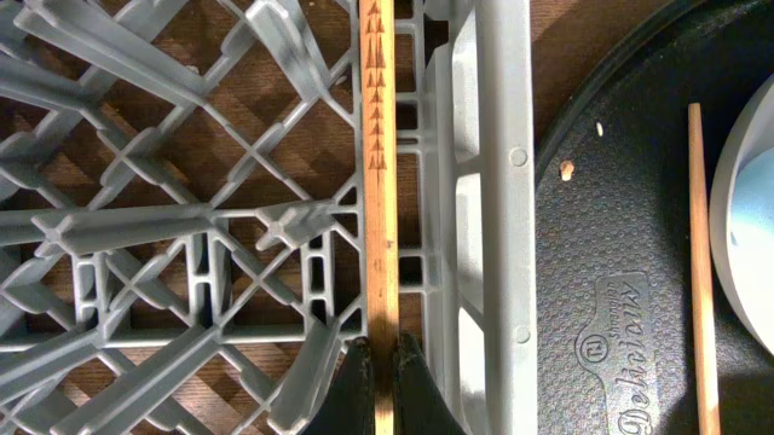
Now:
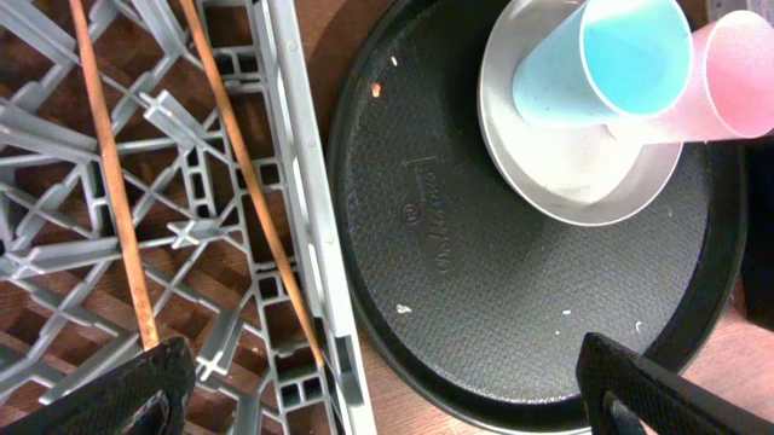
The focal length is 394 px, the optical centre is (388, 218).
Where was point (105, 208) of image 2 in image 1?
[206, 289]
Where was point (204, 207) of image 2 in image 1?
[321, 302]
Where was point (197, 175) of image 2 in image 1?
[318, 260]
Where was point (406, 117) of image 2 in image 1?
[609, 209]
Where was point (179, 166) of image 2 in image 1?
[298, 248]
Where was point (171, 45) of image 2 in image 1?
[310, 90]
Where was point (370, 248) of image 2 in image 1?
hidden
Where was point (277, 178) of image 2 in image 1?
[419, 277]
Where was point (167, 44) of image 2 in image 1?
[306, 88]
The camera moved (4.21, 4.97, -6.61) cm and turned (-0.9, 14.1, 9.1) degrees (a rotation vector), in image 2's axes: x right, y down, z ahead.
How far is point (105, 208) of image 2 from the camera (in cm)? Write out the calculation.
Same point in image 1: (206, 289)
Lens distortion: small
Without the rotation = (206, 289) rotated by (0.9, -14.1, -9.1) degrees = (88, 334)
Shift in y = 334 - 208 = 126 px
Pixels from centre = 334 - 218 = 116 px
Depth = (focal length * move down - pixels from centre * move ahead) / shift = (394 * 4.97 - 116 * (-6.61)) / 126 = (1958.18 - (-766.76)) / 126 = 2724.94 / 126 = 21.6 cm
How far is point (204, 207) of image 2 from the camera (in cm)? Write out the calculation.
Same point in image 1: (321, 302)
Lens distortion: small
Without the rotation = (321, 302) rotated by (0.9, -14.1, -9.1) degrees = (231, 320)
Shift in y = 320 - 207 = 113 px
Pixels from centre = 320 - 218 = 102 px
Depth = (focal length * move down - pixels from centre * move ahead) / shift = (394 * 4.97 - 102 * (-6.61)) / 113 = (1958.18 - (-674.22)) / 113 = 2632.4 / 113 = 23.3 cm
